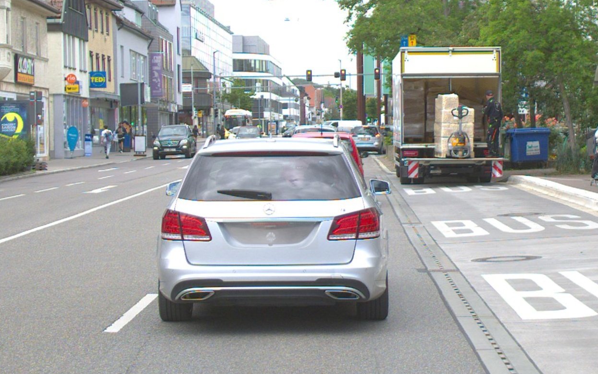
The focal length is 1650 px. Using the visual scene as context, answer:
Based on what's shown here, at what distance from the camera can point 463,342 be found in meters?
12.1

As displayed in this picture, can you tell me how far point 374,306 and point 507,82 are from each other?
3732 cm

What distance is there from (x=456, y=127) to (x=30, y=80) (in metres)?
33.3

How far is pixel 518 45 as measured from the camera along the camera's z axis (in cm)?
4747

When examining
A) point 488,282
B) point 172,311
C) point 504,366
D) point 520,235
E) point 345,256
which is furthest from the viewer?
point 520,235

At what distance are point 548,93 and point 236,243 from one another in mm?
43264

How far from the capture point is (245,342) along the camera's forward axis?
12.0 meters

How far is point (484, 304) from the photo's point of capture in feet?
47.8

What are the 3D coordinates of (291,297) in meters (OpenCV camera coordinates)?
(-0.06, 0.78, 11.83)

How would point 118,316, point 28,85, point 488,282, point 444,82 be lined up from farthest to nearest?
point 28,85
point 444,82
point 488,282
point 118,316

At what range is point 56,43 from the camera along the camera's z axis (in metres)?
76.2

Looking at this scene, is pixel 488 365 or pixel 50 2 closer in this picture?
pixel 488 365

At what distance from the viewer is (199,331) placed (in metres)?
12.6

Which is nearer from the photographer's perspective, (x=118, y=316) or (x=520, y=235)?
(x=118, y=316)

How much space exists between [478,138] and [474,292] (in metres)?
24.8

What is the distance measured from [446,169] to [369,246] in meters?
29.8

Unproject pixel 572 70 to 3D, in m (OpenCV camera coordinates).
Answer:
(7.70, -3.24, 46.37)

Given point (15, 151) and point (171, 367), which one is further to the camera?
point (15, 151)

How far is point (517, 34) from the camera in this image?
47.2m

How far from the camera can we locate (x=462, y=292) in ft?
50.5

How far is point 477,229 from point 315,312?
12271 mm

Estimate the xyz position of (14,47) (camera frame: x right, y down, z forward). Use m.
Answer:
(-11.35, -5.51, 65.57)

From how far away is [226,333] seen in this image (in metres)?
12.3
